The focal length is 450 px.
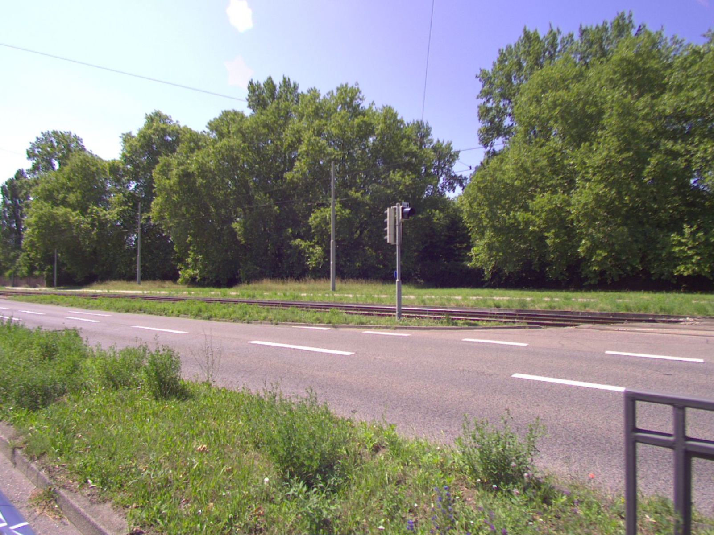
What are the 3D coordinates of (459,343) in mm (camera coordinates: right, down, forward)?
(2375, 1713, 10521)

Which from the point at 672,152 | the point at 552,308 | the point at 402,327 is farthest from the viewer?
the point at 672,152

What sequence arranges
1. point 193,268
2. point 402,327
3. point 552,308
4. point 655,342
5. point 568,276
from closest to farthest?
1. point 655,342
2. point 402,327
3. point 552,308
4. point 568,276
5. point 193,268

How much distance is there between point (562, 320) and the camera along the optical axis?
15625 millimetres

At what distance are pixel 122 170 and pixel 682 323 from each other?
224ft

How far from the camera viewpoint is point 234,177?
47.7 meters

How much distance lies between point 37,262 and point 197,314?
73.0 meters

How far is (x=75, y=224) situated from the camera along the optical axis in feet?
193

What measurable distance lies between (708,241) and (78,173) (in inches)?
2808

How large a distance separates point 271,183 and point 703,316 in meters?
44.8

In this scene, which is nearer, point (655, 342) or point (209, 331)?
point (655, 342)

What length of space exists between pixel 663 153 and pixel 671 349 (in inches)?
1229

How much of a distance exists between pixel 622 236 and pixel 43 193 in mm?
70678

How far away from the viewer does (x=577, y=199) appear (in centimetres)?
3374

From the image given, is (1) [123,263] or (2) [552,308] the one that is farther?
(1) [123,263]

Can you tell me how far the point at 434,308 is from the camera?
20.9 meters

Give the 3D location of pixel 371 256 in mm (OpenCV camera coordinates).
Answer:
(1442, -1172, 47939)

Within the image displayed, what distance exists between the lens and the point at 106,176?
2579 inches

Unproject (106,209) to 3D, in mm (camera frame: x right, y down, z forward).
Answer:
(-34991, -7910, 60493)

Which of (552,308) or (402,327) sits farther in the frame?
(552,308)

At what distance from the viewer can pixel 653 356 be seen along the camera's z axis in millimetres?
8359

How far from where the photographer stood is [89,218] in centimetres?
5981

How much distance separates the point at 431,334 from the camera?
11953 mm
